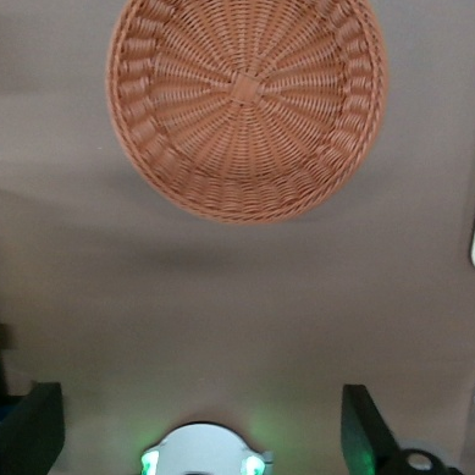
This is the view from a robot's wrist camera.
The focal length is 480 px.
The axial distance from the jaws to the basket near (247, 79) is 397 millimeters.
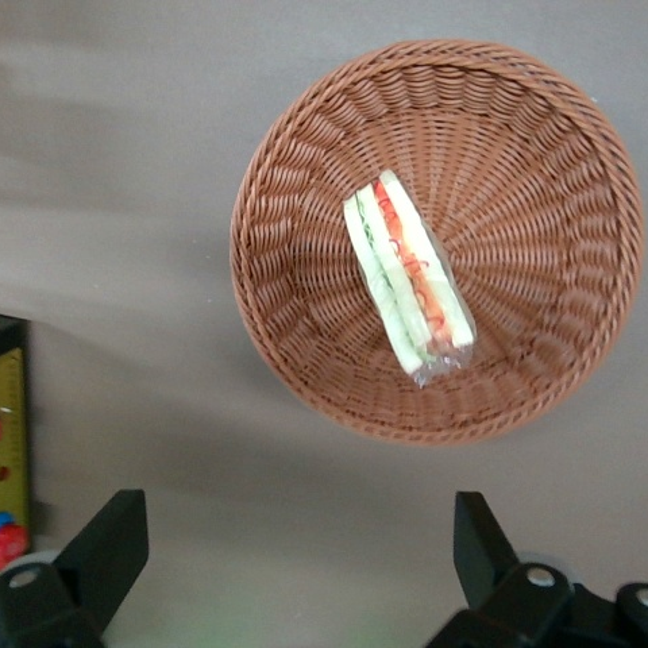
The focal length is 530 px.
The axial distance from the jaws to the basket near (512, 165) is 250 millimeters.
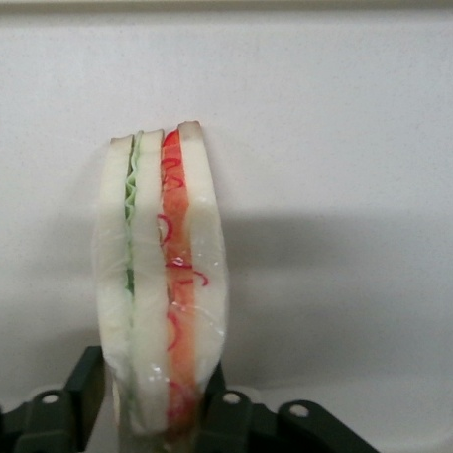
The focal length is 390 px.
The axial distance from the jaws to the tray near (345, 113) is 52 millimeters.
